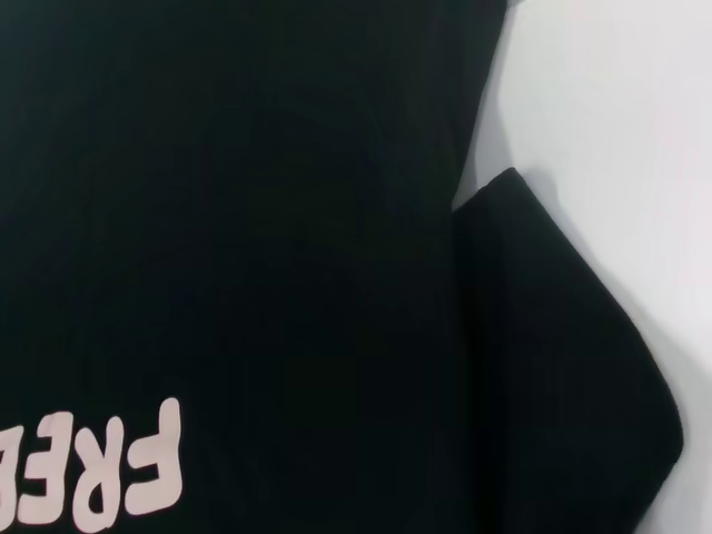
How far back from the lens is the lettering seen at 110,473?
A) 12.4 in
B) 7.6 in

A

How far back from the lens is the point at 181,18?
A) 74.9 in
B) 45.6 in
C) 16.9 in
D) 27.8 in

C

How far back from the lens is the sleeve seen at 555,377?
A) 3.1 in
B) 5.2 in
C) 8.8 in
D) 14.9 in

C

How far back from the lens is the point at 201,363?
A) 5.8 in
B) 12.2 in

B

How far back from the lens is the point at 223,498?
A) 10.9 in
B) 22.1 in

A

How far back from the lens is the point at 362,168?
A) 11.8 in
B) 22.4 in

A

